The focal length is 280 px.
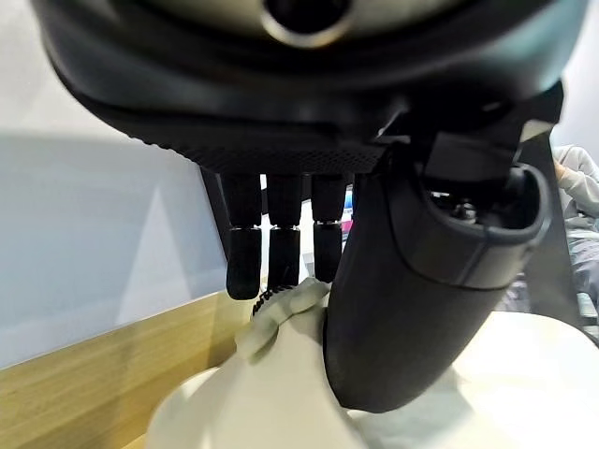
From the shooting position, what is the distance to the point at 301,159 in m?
0.08

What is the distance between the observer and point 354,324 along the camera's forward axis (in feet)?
0.25

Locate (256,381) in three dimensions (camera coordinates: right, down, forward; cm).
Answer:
(-2.1, 5.4, 10.6)

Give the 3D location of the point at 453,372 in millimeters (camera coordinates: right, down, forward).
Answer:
(60, 58, 120)

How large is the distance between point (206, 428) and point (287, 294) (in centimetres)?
6.1

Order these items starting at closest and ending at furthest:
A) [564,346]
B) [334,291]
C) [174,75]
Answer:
1. [174,75]
2. [334,291]
3. [564,346]

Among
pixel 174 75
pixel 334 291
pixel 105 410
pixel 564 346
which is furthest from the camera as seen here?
pixel 105 410

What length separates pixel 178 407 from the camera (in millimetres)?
132

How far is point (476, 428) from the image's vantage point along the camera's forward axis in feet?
0.34

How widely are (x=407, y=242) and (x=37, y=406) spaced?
0.752 ft

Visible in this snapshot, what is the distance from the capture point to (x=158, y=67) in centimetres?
4.8

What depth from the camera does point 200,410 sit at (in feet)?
0.39

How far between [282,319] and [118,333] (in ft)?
0.52

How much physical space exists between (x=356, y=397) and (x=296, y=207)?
0.09m

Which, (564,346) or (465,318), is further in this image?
(564,346)

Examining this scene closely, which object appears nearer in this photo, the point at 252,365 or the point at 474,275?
the point at 474,275

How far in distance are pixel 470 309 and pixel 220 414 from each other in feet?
0.33

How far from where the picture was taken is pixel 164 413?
5.31 inches

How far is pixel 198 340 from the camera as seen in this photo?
24.2 centimetres

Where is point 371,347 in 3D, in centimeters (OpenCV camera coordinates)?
(1.6, 3.1, 7.7)

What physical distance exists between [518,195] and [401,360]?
0.161ft

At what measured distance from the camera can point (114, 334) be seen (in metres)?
0.20

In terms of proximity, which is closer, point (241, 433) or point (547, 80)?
point (547, 80)
